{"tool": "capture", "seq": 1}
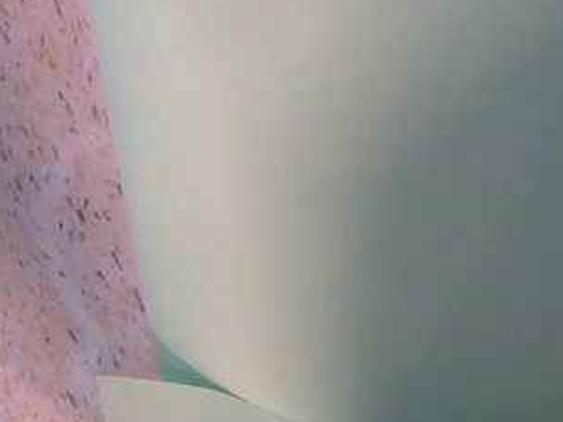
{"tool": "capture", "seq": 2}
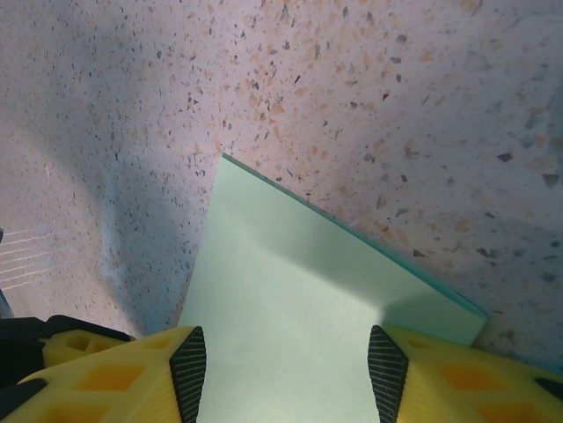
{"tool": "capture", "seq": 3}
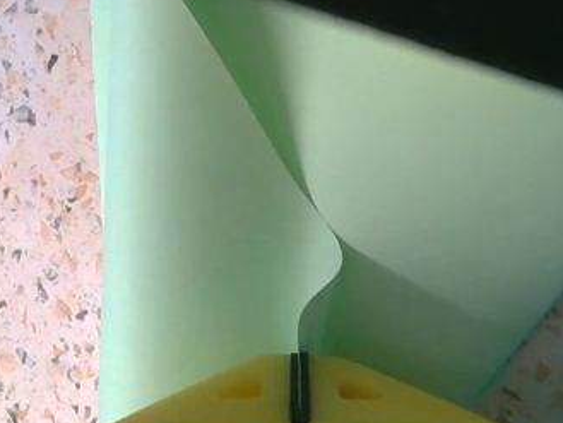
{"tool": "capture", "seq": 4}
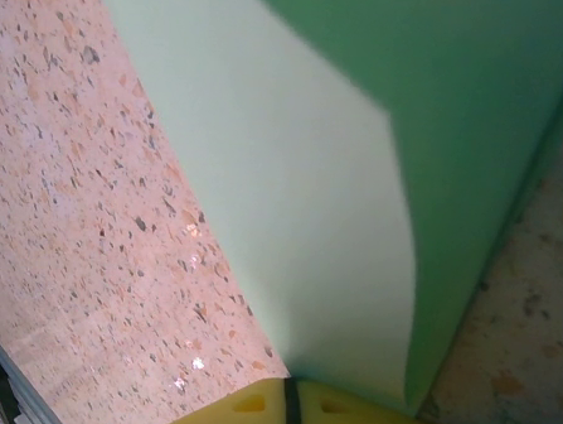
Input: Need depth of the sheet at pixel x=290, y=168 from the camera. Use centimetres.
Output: 7.0 centimeters
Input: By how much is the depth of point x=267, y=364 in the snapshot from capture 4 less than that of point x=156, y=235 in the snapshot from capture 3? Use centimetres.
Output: 2.1 centimeters
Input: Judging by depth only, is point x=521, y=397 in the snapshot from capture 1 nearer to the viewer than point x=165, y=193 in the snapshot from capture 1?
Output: yes
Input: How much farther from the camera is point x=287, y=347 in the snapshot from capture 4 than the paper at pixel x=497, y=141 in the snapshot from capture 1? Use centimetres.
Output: 2.8 centimeters
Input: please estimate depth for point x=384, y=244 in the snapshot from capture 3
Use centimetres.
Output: 10.0 centimeters
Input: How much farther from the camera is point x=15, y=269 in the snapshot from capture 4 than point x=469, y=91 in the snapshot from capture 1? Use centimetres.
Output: 15.0 centimeters
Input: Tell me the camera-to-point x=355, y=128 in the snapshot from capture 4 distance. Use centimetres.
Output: 6.0 centimeters
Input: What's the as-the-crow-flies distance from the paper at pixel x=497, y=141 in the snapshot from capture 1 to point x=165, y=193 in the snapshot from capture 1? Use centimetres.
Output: 6.0 centimeters
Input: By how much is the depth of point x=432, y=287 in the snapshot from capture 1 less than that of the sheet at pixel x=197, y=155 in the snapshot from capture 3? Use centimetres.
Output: 4.2 centimeters
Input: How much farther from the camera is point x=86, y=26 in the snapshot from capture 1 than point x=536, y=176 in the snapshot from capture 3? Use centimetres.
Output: 2.2 centimeters
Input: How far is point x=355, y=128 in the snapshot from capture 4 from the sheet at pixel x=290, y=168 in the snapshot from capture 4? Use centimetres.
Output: 1.3 centimeters
